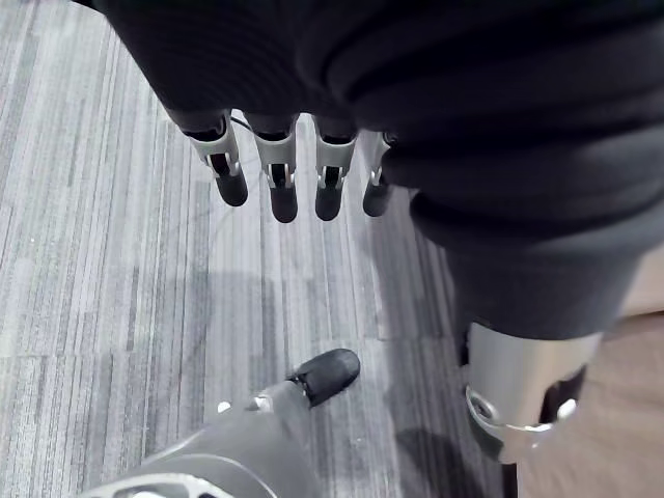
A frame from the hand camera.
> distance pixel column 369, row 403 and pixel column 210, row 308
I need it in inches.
13.5 inches.
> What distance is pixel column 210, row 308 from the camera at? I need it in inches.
23.4 inches.
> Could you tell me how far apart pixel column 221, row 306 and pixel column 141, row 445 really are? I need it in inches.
10.0 inches.
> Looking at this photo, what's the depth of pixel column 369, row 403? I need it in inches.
22.4 inches.
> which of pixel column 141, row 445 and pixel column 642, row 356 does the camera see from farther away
Pixel column 141, row 445.
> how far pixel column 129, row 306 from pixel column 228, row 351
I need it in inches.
8.1 inches.
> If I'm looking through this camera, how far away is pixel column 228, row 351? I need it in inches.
22.6 inches.
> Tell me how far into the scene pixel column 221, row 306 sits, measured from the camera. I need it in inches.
23.5 inches.
